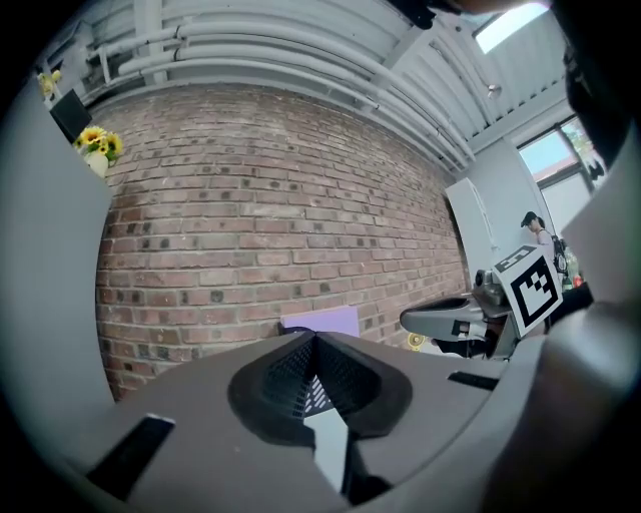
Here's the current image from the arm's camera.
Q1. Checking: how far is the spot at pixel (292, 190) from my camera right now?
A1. 595mm

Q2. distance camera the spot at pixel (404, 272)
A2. 752mm

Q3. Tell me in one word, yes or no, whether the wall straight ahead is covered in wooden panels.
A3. No

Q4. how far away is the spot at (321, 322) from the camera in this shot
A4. 426mm

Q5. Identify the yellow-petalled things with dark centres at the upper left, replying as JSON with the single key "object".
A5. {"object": "sunflowers"}

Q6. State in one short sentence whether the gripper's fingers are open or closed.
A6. The gripper's fingers look closed, with their tips together.

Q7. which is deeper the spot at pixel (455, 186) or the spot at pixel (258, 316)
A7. The spot at pixel (455, 186)

